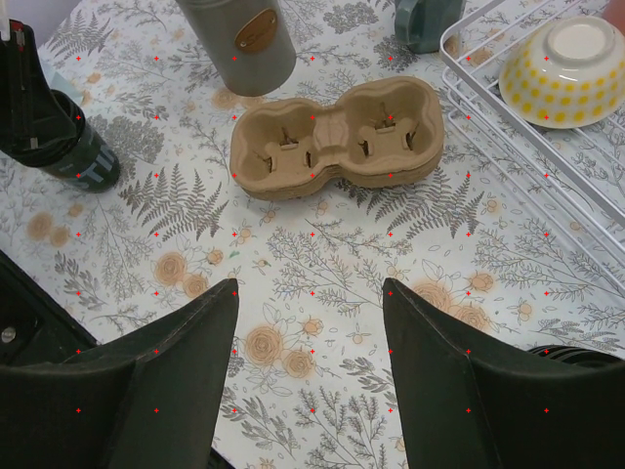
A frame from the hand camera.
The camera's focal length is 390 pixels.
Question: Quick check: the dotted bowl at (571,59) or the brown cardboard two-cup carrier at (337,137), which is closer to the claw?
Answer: The brown cardboard two-cup carrier

